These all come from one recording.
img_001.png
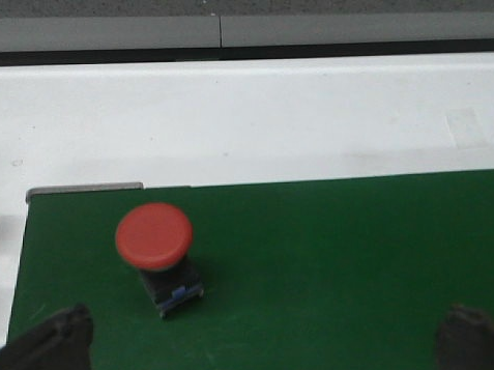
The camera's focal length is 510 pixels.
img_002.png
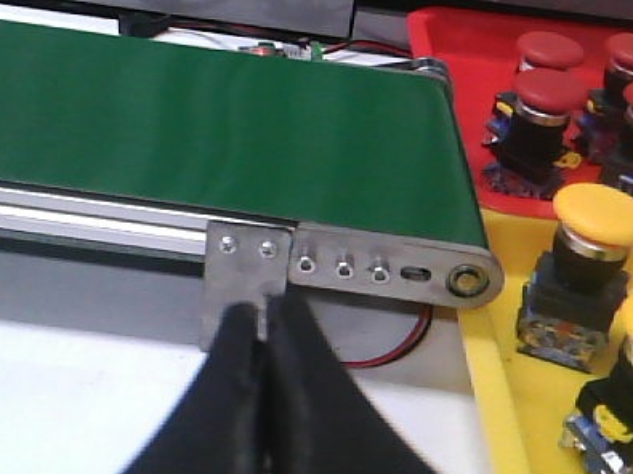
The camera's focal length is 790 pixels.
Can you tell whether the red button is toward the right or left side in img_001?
Left.
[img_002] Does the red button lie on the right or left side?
Right.
